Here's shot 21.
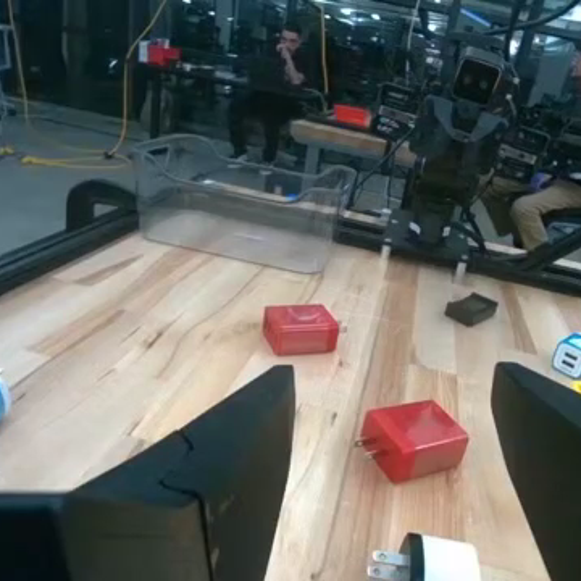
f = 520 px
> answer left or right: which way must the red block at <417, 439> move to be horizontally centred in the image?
Left.
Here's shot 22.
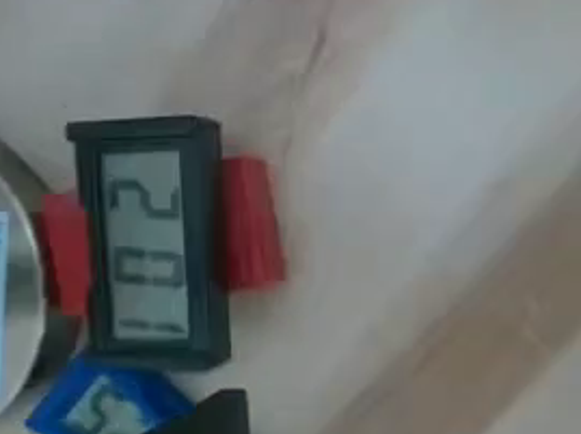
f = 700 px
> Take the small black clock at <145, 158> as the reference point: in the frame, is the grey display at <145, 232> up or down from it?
Down.
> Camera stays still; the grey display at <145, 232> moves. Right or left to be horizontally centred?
Right.
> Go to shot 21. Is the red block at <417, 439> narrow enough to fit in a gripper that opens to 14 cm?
Yes.
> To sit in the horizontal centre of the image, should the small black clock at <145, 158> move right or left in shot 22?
Right.
